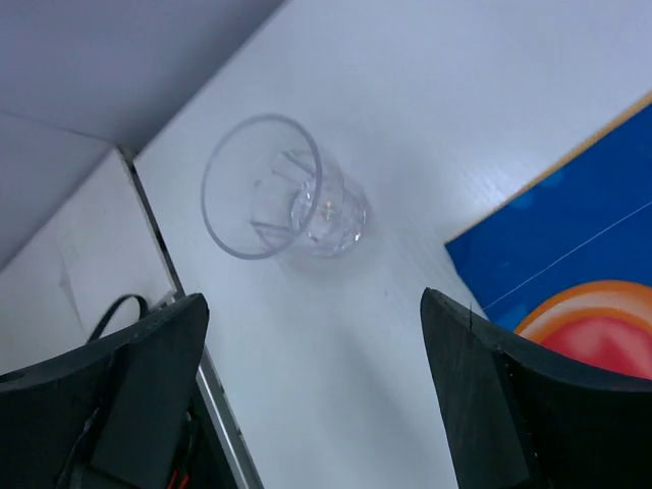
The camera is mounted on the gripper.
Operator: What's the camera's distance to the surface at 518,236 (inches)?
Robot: It's about 9.7 in away.
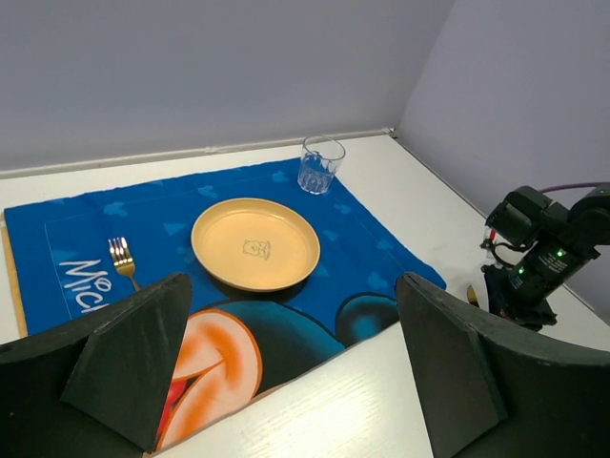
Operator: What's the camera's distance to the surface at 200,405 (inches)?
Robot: It's about 16.1 in away.
